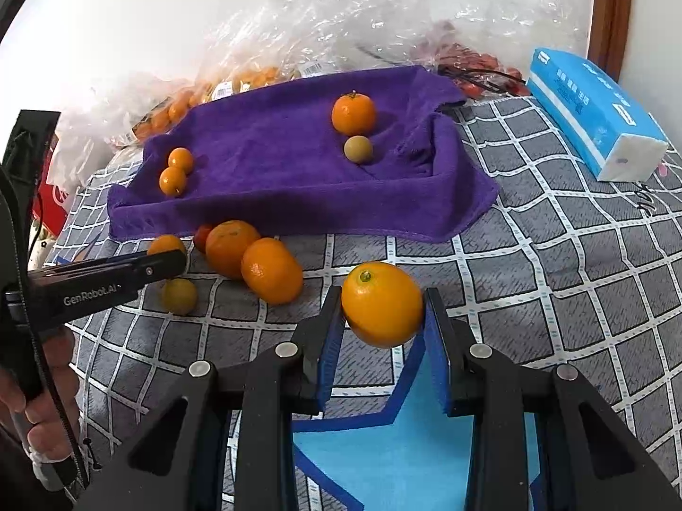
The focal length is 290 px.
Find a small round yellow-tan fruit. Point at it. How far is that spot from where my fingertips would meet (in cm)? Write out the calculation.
Where the fingertips would meet: at (385, 302), depth ≈ 12.9 cm
Small round yellow-tan fruit: at (358, 148), depth ≈ 23.0 cm
Ahead = object depth - fingertip depth = 23.0 - 12.9 = 10.1 cm
Right of the fingertips ≈ -2.1 cm
Down from the fingertips ≈ -9.6 cm
Distance = √(ahead² + right² + down²) = √(10.1² + (-2.1)² + (-9.6)²) = 14.1 cm
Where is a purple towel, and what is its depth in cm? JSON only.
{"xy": [271, 165], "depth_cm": 25.9}
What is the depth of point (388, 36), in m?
0.292
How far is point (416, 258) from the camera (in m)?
0.176
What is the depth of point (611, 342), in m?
0.117
